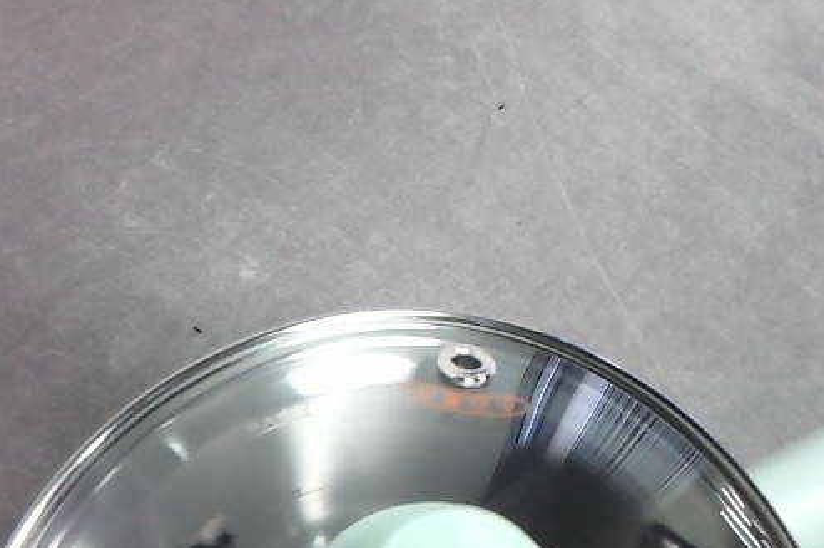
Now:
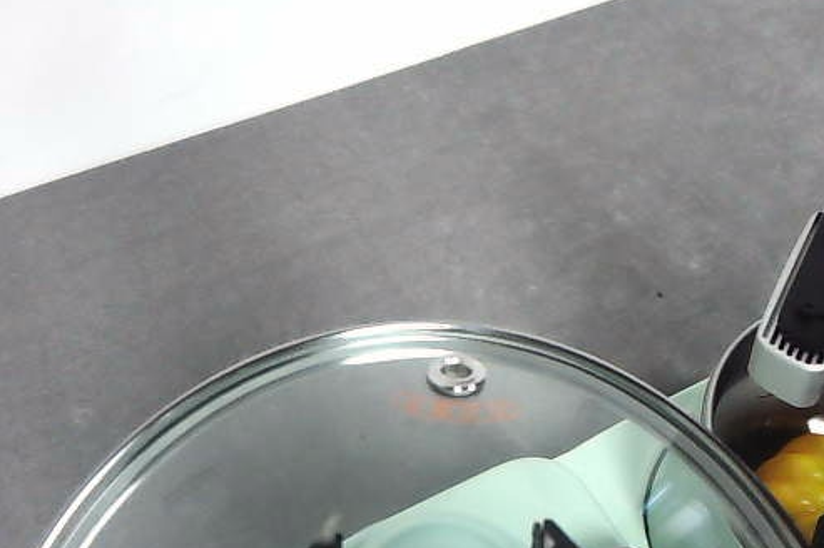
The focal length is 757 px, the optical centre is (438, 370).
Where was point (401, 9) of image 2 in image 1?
out of view
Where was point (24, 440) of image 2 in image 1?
out of view
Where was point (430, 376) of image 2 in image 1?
moved
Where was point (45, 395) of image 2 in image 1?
out of view
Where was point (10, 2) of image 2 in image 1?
out of view
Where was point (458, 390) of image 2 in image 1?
moved
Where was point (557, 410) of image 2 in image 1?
moved
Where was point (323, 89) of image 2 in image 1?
out of view
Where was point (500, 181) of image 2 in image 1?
out of view
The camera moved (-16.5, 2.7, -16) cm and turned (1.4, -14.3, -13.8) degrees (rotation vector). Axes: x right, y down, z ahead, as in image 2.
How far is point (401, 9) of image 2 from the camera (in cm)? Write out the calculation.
Same point in image 1: out of view, so can't triangulate
Depth by eye: about 59.4 cm
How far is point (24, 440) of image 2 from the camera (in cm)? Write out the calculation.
Same point in image 1: out of view, so can't triangulate
Depth by eye: about 44.0 cm
